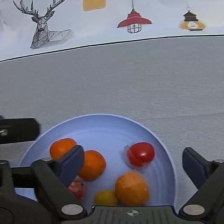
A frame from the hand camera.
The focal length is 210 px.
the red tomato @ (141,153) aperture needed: 0.033 metres
